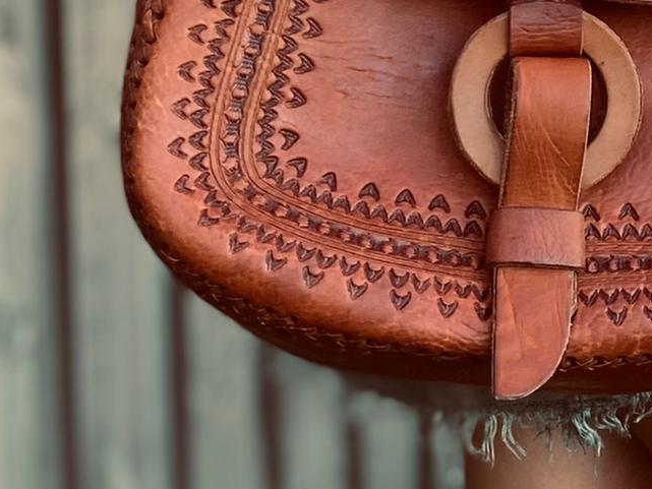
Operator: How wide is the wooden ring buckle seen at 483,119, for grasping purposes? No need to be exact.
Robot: about 73 millimetres
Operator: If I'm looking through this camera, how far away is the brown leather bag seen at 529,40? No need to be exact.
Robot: about 911 millimetres
